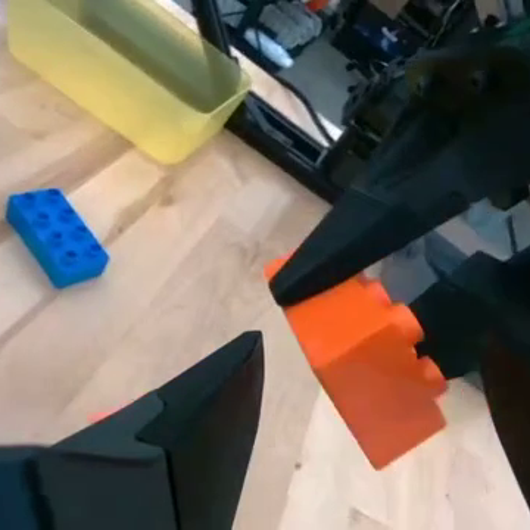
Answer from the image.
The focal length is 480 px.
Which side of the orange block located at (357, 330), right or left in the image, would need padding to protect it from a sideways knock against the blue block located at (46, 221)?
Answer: left
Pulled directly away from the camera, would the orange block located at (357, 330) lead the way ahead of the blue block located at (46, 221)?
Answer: no
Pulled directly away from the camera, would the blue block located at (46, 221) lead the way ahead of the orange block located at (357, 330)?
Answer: yes
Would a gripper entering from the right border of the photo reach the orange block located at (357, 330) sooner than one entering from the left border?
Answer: yes
